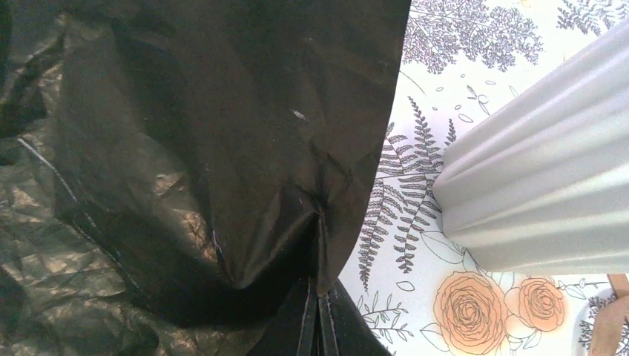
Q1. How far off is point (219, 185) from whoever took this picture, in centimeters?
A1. 14.9 cm

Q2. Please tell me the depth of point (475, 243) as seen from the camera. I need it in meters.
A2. 0.151 m

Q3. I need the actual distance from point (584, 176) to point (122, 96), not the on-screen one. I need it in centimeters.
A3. 19.0 cm

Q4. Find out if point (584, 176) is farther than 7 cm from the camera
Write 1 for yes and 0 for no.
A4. 1

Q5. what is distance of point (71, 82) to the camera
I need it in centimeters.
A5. 15.4 cm

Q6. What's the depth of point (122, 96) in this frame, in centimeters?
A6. 15.6 cm

